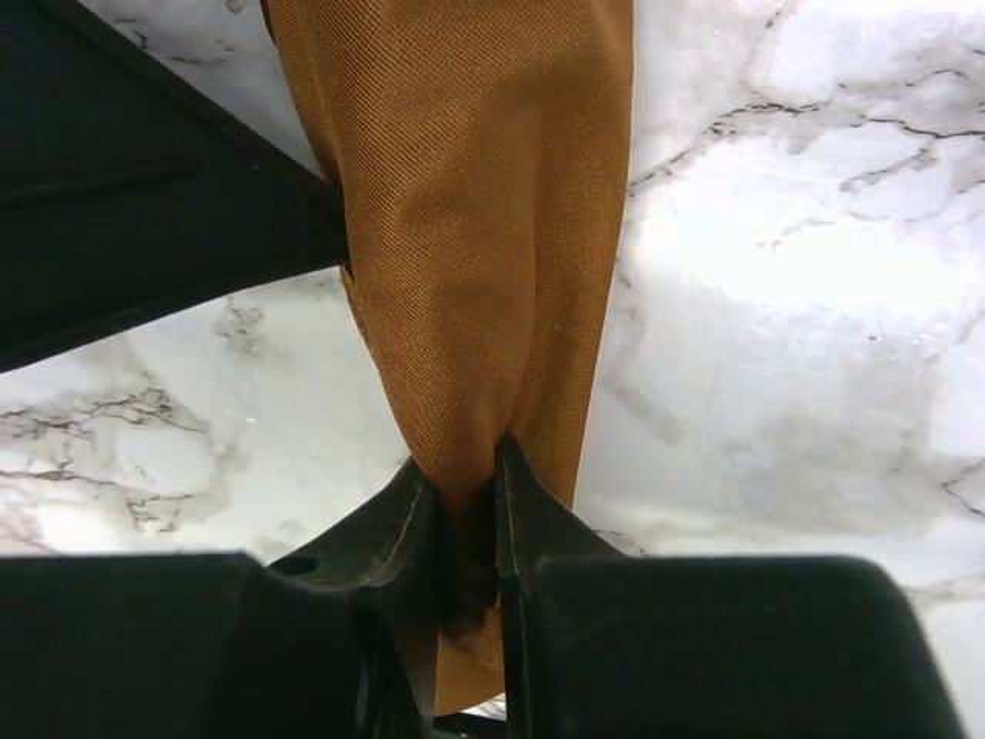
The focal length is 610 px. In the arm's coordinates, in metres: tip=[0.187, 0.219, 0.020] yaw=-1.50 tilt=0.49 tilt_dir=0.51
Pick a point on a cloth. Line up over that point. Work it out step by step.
Cloth: at (467, 122)
Going straight down, the gripper lands at: (481, 433)
Offset right in the picture ≈ 0.006 m, ignoring height (the point only appears left of the landing spot because of the viewpoint)
Offset up in the picture ≈ 0.076 m
Picture right, in the arm's axes = (cos(yaw), sin(yaw)) = (cos(-1.50), sin(-1.50)) = (0.071, -0.997)
Picture up, in the arm's axes = (-sin(yaw), cos(yaw)) = (0.997, 0.071)
Move = offset right × picture right + offset up × picture up = 0.006 × (0.071, -0.997) + 0.076 × (0.997, 0.071) = (0.076, -0.001) m
Target = tip + move = (0.187, 0.219) + (0.076, -0.001) = (0.263, 0.218) m
Distance to move = √(0.076² + (-0.001)²) = 0.076 m
Lined up to begin with (within 0.02 m)? 0.076 ≥ 0.02, so no
